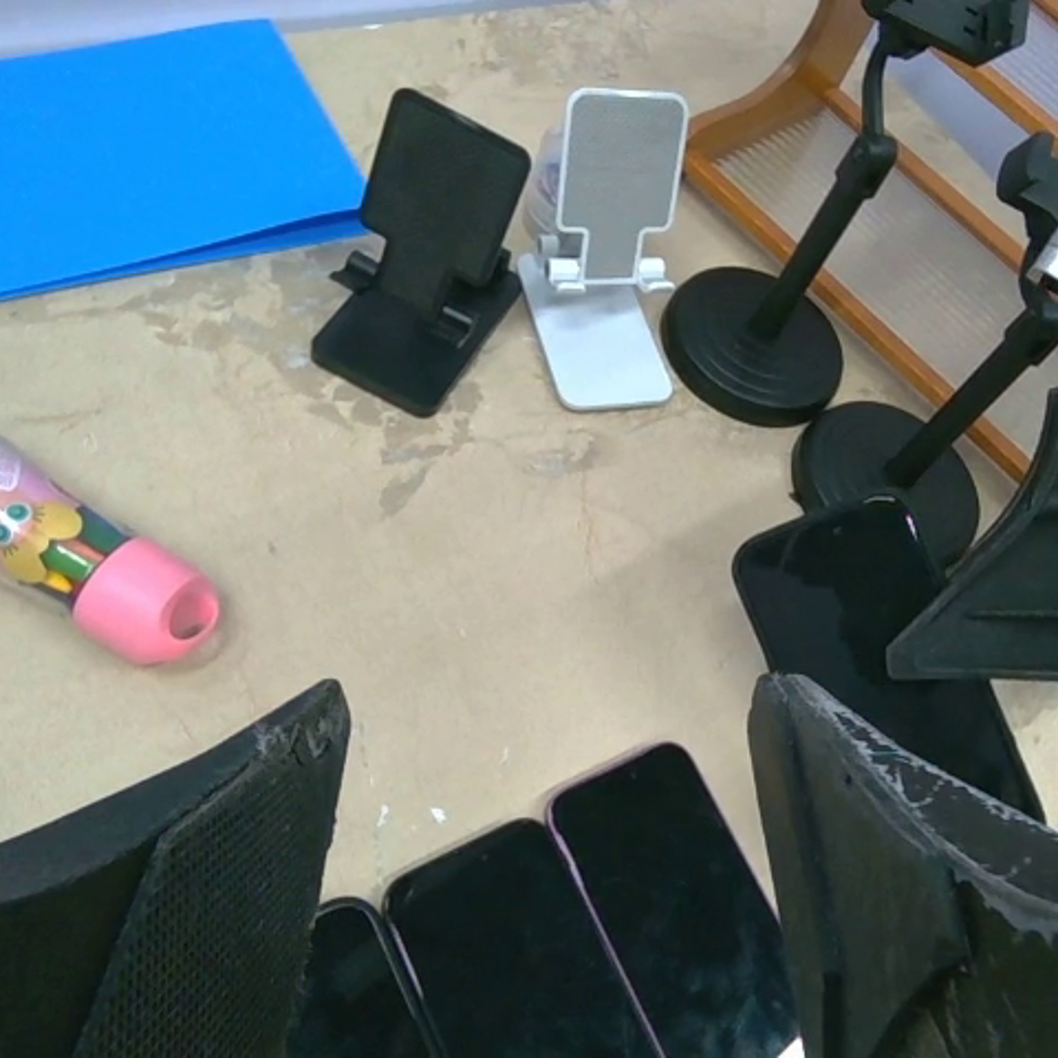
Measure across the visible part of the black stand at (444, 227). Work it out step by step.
Actual size ≈ 13.5 cm
Edges: (388, 401), (478, 127)
Size in pixels = sqrt((478 - 388)^2 + (401 - 127)^2) = 288 px
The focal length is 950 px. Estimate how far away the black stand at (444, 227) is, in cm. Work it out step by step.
Depth = focal length * actual size / size in pixels = 950 * 13.5 / 288 = 44.5 cm
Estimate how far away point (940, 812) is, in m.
0.091
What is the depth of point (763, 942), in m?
0.384
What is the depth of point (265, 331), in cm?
47.0
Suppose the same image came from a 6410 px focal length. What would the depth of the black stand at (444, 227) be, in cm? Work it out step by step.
Depth = focal length * actual size / size in pixels = 6410 * 13.5 / 288 = 300.5 cm
